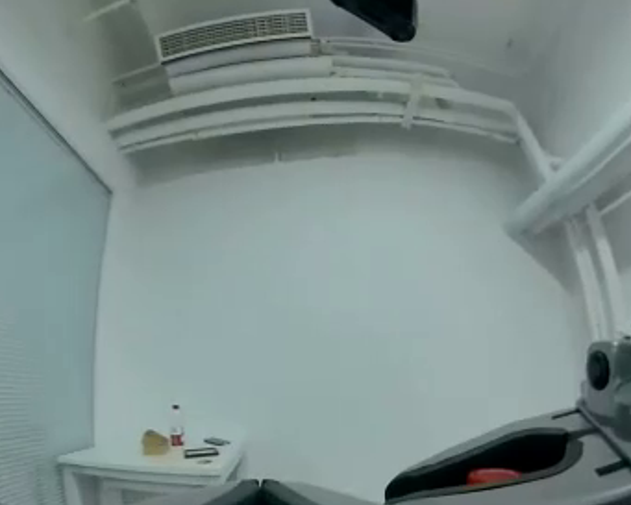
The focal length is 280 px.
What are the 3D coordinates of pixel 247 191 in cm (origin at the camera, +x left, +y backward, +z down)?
(47.0, -200.2, -44.6)

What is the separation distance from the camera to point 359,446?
1326 millimetres

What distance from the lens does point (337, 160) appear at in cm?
218.0

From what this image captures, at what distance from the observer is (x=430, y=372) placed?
1.55m

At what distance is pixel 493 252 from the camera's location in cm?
196.3

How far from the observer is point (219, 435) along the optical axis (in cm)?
125.9

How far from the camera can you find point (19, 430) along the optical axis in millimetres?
550

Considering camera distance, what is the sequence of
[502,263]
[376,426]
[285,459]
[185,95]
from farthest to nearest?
[502,263] → [185,95] → [376,426] → [285,459]

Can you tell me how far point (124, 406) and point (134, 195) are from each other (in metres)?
1.56

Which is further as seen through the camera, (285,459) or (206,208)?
(206,208)

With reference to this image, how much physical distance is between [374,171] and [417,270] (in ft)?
2.64

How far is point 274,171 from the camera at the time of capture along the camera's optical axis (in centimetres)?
210.0

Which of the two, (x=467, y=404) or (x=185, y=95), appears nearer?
(x=467, y=404)

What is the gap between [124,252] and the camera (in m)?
1.68

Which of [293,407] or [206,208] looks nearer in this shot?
[293,407]

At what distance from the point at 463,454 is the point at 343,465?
1560 millimetres

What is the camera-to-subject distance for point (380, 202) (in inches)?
80.13

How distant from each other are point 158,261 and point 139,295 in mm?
260

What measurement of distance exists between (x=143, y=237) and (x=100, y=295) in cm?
56.8

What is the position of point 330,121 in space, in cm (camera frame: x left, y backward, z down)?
(-11.8, -196.2, -89.8)

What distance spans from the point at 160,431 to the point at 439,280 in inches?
78.48

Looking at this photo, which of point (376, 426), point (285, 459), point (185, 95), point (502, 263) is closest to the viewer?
point (285, 459)

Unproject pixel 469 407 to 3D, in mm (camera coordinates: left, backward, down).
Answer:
(-988, -1477, 873)
